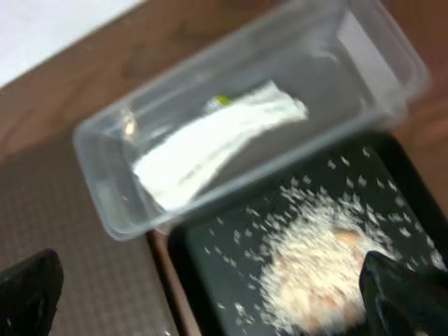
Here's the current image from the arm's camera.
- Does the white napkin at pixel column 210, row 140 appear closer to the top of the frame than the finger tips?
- Yes.
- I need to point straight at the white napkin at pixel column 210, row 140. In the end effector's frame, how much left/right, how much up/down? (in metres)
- Shift 0.002 metres to the right and 0.045 metres down.
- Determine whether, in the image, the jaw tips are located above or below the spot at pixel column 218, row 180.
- The jaw tips appear below the spot at pixel column 218, row 180 in the image.
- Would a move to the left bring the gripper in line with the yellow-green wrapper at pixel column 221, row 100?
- no
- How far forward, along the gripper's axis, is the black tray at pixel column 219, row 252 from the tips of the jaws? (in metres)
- Approximately 0.218 metres.
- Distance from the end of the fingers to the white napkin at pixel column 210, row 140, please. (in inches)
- 10.1 inches from the fingertips.
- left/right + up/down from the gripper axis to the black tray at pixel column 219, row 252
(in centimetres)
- Aligning the claw with the black tray at pixel column 219, row 252 in the gripper's frame takes 1.3 centimetres to the right and 17.5 centimetres down.
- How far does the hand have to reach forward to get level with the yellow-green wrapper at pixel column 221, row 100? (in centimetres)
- Estimated 27.9 centimetres.
